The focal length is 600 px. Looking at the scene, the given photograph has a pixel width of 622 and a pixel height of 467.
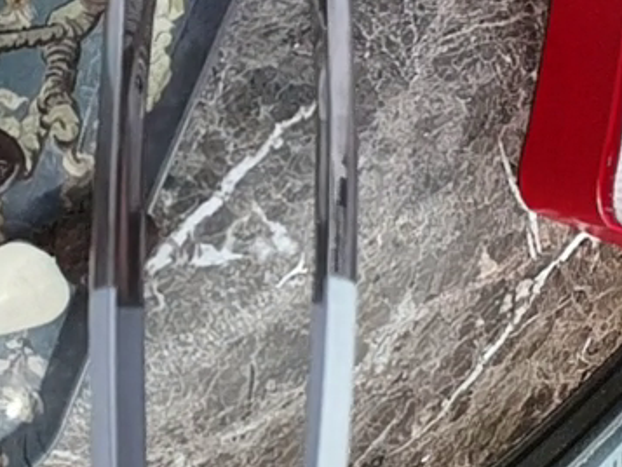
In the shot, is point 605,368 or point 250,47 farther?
point 605,368

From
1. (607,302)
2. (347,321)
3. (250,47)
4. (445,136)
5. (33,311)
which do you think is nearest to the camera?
(347,321)

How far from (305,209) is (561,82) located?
14.7cm

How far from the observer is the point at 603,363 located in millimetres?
368

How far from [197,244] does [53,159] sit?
0.064 meters

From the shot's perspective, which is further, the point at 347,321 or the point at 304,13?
the point at 304,13

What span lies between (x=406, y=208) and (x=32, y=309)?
0.164 meters

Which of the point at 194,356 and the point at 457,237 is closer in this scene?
the point at 194,356

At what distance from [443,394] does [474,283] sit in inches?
2.35

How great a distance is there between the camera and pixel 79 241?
0.179m

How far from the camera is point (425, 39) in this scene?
10.09 inches

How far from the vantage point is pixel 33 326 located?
19.9 centimetres

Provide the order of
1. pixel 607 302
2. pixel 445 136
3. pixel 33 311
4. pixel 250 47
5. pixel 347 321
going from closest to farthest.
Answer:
pixel 347 321, pixel 33 311, pixel 250 47, pixel 445 136, pixel 607 302

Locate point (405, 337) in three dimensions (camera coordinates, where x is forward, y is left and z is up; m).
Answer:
(0.281, -0.045, -0.049)

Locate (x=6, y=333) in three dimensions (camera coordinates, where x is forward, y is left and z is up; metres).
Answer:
(0.179, 0.100, -0.034)

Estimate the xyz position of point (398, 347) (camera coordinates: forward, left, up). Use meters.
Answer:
(0.280, -0.042, -0.054)

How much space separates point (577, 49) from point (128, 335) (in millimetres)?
272

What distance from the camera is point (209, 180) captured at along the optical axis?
22.4 centimetres

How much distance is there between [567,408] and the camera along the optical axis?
1.176 ft

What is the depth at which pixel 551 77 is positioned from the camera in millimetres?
281

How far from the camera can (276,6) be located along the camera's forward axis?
0.222 meters

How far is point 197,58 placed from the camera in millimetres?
199

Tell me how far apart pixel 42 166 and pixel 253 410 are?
0.136 m
